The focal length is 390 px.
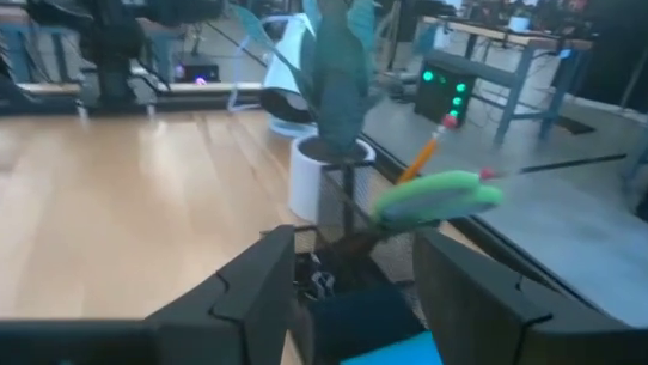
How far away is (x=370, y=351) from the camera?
0.286 meters

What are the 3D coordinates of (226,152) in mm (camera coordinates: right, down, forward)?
(-144, -44, 570)

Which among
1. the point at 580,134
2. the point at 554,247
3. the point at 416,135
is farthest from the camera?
the point at 580,134

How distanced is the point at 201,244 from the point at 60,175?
233mm

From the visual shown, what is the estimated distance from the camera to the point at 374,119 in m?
3.403

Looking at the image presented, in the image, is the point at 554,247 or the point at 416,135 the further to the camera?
the point at 416,135

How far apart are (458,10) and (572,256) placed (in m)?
2.572

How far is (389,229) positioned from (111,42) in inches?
22.32

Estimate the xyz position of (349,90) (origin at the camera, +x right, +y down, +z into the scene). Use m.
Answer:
(0.023, -0.085, 0.359)

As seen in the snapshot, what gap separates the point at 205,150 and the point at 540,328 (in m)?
0.559

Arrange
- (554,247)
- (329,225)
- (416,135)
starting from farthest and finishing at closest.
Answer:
(416,135) → (554,247) → (329,225)

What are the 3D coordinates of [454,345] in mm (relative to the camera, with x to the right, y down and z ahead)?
(28, 35, 82)

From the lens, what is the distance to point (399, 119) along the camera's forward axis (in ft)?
11.509

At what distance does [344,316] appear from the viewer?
0.927 ft

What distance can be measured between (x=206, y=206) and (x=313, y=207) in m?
0.123

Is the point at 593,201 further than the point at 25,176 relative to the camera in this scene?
Yes

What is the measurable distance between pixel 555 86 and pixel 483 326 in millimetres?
4081

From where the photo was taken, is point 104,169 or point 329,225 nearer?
point 329,225

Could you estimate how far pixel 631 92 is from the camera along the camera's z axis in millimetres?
3585

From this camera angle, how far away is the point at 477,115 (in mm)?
3590

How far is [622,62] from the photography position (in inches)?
139.52

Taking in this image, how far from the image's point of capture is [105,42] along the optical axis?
1.969 ft

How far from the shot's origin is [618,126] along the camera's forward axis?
12.497 feet
